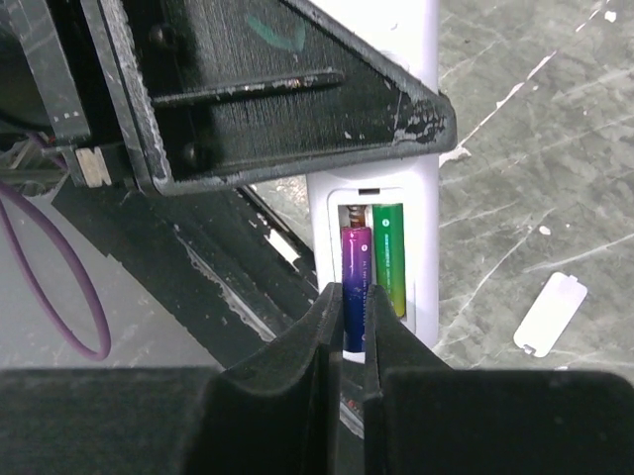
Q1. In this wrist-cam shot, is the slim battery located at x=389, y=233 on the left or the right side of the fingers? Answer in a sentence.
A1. Relative to my fingers, the slim battery located at x=389, y=233 is on my right.

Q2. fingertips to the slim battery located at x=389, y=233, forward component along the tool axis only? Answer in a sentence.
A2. The forward offset of the slim battery located at x=389, y=233 from the gripper's fingertips along the approach axis is 10mm.

